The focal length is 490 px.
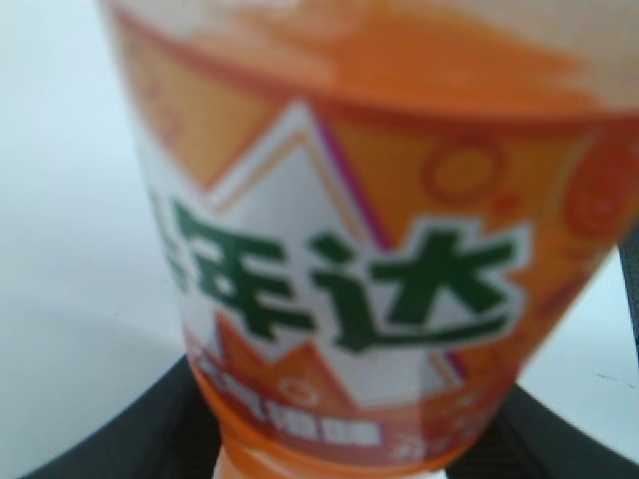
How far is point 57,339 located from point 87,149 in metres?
0.105

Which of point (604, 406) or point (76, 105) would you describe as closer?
point (604, 406)

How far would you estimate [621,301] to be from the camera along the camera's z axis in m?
0.207

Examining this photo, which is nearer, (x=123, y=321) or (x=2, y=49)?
(x=123, y=321)

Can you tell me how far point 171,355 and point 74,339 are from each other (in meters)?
0.037

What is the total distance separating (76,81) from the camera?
0.272m

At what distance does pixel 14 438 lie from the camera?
0.163 meters

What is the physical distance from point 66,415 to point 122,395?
0.018 meters

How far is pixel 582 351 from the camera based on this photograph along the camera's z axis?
19.2 cm

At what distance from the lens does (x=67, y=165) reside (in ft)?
0.796

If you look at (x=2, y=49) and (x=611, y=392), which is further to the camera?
(x=2, y=49)

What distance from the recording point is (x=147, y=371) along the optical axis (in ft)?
0.589

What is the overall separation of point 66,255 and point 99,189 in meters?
0.039

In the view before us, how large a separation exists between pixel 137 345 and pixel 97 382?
18 millimetres

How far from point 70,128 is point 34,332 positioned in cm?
11.6

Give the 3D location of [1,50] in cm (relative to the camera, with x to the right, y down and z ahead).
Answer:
(-18.1, -9.8, 28.1)

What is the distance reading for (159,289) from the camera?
202 millimetres

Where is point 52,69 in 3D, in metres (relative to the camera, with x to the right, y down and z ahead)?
(-0.148, -0.085, 0.275)

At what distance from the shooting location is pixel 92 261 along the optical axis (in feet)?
0.684

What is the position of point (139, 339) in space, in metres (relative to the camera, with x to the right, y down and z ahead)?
(-0.068, 0.044, 0.187)

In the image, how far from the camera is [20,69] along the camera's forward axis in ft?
0.899
